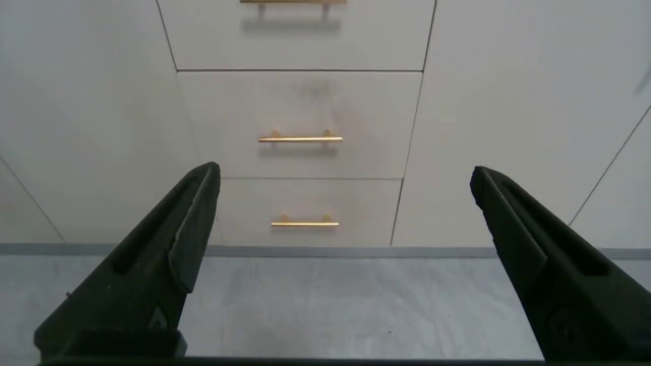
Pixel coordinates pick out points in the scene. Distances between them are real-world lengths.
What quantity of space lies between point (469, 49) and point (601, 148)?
0.35m

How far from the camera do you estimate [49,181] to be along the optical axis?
693 millimetres

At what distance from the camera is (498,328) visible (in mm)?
738

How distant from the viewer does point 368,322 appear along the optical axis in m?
0.75

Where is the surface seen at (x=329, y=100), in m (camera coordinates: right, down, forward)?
(0.008, -0.135, 0.552)

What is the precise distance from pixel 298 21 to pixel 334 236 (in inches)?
17.83

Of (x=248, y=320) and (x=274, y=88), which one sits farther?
(x=248, y=320)

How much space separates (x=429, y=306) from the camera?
0.78 m

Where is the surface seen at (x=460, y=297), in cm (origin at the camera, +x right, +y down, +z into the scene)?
(32.5, 27.8, 79.4)

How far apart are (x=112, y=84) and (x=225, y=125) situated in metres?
0.19

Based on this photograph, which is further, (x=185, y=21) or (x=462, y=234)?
(x=462, y=234)

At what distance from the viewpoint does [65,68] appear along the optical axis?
0.53m

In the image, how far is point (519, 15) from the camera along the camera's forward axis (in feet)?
1.54

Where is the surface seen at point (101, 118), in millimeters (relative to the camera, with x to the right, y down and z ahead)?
(-396, -112, 586)

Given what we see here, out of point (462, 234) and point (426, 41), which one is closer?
point (426, 41)

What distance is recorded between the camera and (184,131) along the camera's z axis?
596 millimetres

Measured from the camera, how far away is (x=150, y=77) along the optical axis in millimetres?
533

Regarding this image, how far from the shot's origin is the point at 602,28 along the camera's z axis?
18.88 inches

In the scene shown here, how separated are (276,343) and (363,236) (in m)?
0.30

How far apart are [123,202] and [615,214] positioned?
1.08 meters

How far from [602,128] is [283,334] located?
0.74m
